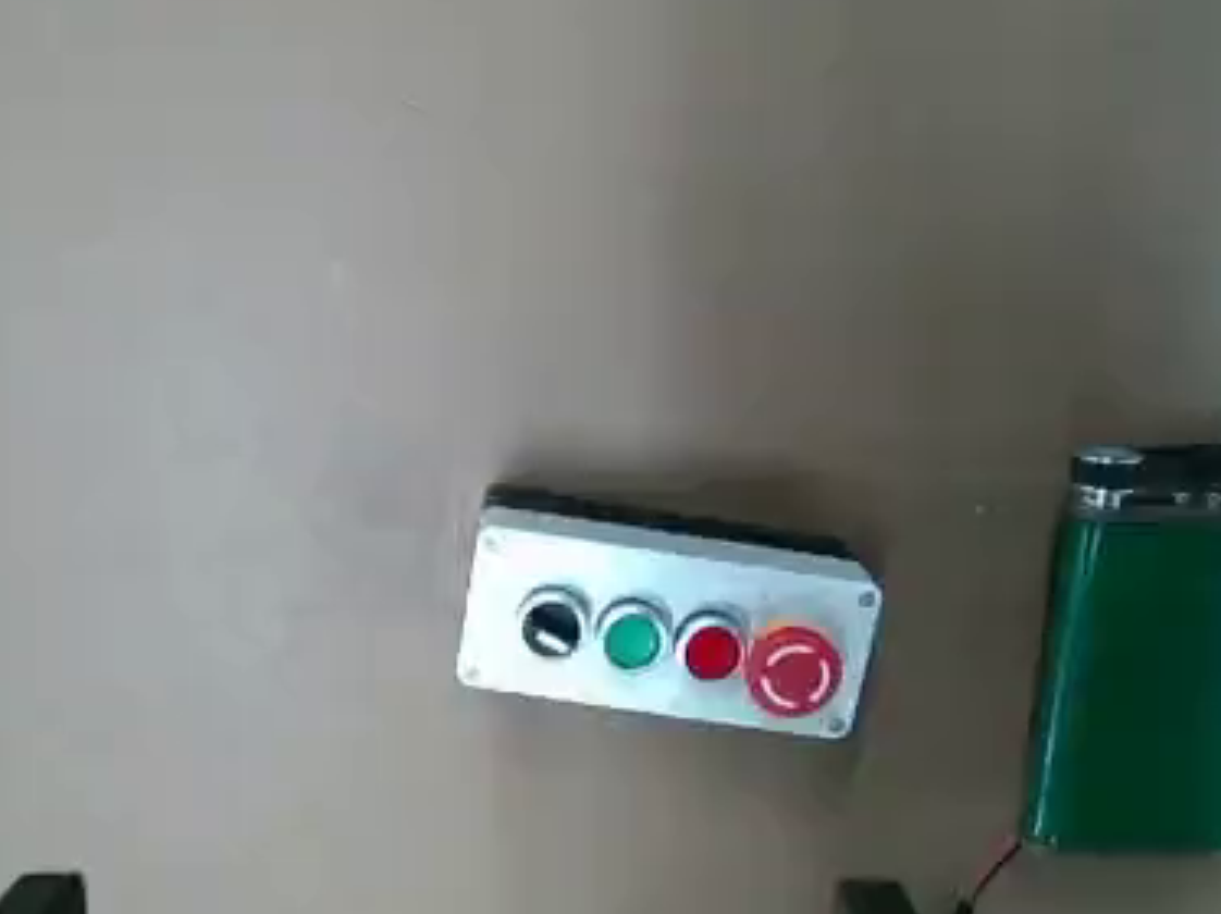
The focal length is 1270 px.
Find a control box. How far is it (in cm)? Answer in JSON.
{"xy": [621, 608], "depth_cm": 51.9}
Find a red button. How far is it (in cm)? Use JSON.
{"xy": [798, 667], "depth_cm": 51.0}
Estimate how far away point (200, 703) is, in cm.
60.5
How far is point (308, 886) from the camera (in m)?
0.630
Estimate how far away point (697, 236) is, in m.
0.553
